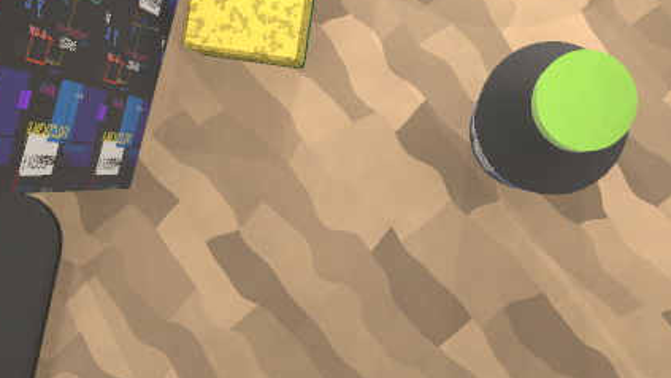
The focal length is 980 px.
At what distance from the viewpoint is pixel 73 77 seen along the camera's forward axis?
42.2 centimetres

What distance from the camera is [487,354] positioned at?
0.513 m

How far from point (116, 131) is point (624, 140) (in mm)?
248

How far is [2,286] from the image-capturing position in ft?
1.742

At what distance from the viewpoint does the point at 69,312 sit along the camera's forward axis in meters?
0.538

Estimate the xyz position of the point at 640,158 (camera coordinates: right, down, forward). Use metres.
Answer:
(0.161, -0.016, 0.502)

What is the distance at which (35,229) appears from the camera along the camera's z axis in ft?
1.734

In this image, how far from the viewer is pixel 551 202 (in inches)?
19.99

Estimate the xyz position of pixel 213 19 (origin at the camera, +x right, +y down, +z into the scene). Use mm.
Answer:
(-59, -83, 492)

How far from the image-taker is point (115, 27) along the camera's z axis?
45.2 cm

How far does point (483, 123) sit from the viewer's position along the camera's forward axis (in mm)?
369

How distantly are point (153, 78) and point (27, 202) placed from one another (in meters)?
0.089

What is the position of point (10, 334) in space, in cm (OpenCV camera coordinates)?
(-16.1, 7.2, 53.1)

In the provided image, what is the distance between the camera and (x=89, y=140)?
458 mm
